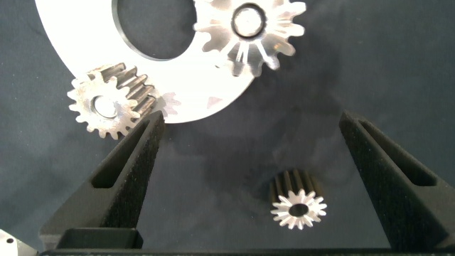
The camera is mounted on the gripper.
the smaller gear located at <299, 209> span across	4 centimeters
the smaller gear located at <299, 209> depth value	18 centimeters
